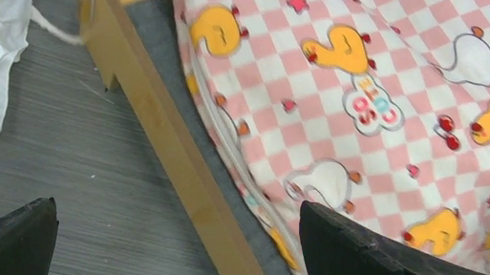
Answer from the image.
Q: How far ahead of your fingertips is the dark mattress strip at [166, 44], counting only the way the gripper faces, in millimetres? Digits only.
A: 186
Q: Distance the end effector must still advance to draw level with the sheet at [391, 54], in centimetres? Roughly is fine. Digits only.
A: 16
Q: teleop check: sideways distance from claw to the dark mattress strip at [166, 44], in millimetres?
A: 11 left
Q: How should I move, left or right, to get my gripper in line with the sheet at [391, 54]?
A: right
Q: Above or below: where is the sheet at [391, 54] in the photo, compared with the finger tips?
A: above
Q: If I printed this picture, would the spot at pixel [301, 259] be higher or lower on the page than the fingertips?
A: lower
